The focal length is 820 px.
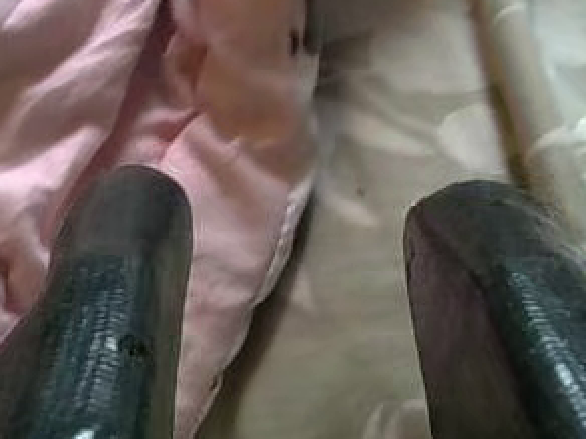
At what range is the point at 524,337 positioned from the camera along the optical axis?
0.067 metres

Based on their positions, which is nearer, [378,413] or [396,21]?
[378,413]

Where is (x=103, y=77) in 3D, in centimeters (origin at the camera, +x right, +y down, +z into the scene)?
(-6.3, -4.7, 26.0)

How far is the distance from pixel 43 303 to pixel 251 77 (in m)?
0.202

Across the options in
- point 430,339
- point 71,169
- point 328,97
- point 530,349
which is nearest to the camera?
point 530,349

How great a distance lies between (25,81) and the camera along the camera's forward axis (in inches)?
9.69

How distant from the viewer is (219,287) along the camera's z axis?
252 mm

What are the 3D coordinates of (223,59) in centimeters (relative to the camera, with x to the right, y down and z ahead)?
(-2.4, -5.3, 26.4)

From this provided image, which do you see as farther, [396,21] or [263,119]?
[396,21]

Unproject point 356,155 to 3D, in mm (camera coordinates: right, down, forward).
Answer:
(21, -22, 283)

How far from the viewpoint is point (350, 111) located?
0.290 meters

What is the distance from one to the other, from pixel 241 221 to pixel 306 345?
0.147 ft

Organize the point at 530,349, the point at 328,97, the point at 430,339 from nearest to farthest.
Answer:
1. the point at 530,349
2. the point at 430,339
3. the point at 328,97

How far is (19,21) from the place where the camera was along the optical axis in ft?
0.798

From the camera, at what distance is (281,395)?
10.16 inches

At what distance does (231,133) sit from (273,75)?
24mm

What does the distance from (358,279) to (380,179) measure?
3.7cm

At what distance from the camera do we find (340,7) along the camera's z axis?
308 millimetres

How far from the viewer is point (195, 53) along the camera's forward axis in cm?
27.2

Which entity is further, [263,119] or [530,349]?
[263,119]

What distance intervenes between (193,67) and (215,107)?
1.8cm

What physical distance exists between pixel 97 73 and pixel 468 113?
0.130 m

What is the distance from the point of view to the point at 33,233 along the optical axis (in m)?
0.239
